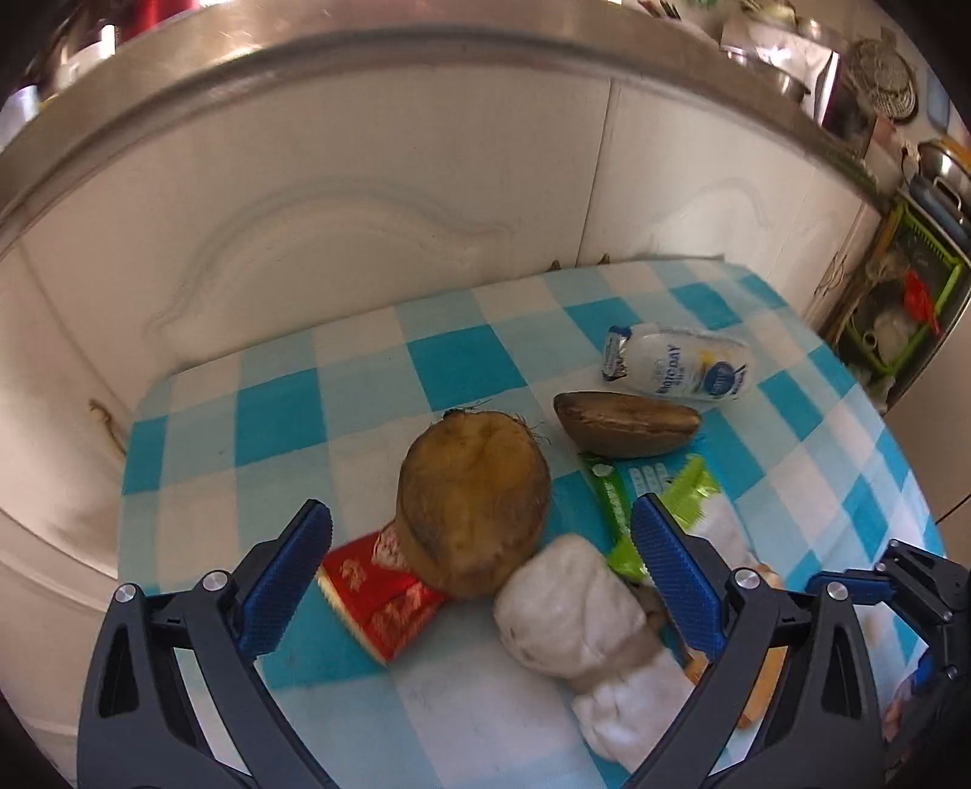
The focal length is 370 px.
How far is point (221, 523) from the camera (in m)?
0.144
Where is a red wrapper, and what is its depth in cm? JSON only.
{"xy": [382, 604], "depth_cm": 11.7}
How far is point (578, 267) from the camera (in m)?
0.288
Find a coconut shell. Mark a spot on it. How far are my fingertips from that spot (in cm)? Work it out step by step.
Where the fingertips would meet: at (479, 494), depth ≈ 13.1 cm
Coconut shell: at (473, 483), depth ≈ 13.8 cm
Ahead = object depth - fingertip depth = 13.8 - 13.1 = 0.7 cm
Right of the fingertips ≈ -0.2 cm
Down from the fingertips ≈ -0.2 cm
Distance = √(ahead² + right² + down²) = √(0.7² + (-0.2)² + (-0.2)²) = 0.8 cm
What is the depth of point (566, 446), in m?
0.184
